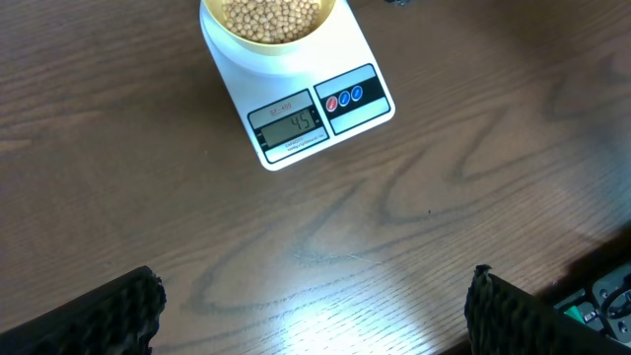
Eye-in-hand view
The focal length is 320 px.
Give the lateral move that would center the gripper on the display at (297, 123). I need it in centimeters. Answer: 2.1 centimeters left to line up with the display at (297, 123).
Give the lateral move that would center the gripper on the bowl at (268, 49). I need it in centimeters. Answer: 4.2 centimeters left to line up with the bowl at (268, 49).
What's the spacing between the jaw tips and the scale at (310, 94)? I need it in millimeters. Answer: 258 millimeters from the fingertips.
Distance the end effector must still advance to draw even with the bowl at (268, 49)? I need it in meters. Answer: Still 0.220 meters.
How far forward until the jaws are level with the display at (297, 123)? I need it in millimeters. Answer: Roughly 244 millimeters.
